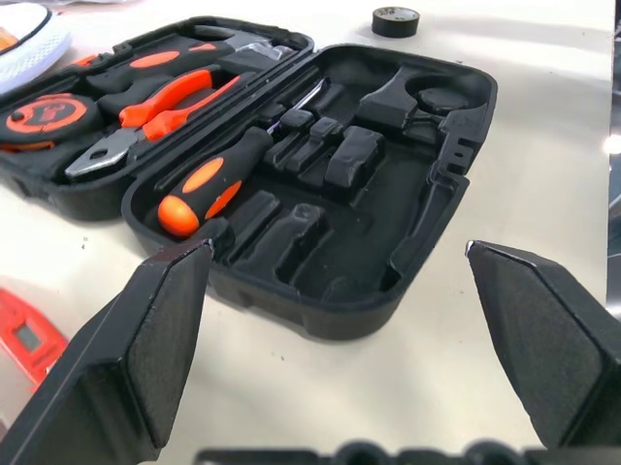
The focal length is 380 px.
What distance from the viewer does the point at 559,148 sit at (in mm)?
258

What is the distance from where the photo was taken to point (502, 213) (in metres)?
0.216

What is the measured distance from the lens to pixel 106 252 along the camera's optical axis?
200mm

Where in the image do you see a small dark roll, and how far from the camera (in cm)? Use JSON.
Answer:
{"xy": [396, 18], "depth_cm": 39.8}

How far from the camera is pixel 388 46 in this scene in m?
0.392

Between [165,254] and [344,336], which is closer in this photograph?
[165,254]

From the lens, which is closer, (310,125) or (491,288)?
(491,288)

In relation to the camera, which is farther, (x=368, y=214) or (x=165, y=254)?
(x=368, y=214)

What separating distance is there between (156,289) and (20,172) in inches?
7.61

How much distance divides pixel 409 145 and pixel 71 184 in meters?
0.202

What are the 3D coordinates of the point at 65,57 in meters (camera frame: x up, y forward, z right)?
(0.169, 0.363, -0.234)

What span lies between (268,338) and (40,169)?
15.9 centimetres

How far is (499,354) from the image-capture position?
0.088 meters

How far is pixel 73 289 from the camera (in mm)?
184

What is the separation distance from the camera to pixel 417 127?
24.9 centimetres

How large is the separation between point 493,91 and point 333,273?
6.97 inches

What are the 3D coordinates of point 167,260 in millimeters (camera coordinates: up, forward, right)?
(-5, 79, -30)

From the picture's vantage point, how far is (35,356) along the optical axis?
14.6 cm
